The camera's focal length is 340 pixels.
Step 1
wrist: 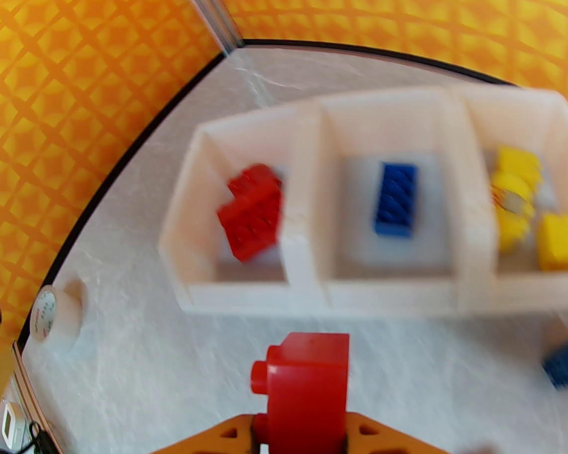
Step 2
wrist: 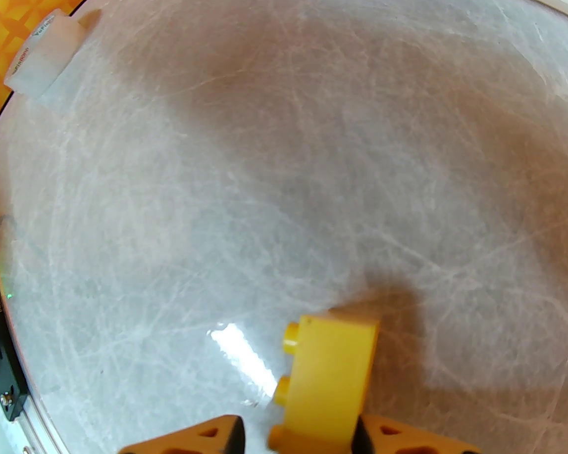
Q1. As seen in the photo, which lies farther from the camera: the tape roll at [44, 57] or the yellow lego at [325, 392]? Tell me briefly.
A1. The tape roll sits farther back.

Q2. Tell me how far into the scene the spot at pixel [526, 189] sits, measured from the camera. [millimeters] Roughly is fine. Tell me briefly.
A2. About 100mm.

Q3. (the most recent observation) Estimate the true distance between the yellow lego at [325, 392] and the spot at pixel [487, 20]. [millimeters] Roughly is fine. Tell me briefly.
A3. Roughly 186mm in a straight line.

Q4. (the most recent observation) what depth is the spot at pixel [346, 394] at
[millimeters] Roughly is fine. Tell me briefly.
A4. I'd estimate 76mm.

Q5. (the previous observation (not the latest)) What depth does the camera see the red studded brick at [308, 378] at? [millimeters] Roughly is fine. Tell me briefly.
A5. 72mm from the camera.

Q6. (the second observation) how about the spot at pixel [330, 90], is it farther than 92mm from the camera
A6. Yep.

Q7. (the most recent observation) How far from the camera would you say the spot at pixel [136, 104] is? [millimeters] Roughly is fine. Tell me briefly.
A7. Depth: 174mm.

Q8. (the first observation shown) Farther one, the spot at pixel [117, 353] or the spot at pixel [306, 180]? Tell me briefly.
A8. It would be the spot at pixel [117, 353].

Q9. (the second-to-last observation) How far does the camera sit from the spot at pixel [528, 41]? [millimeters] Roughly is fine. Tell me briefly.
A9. Depth: 246mm.

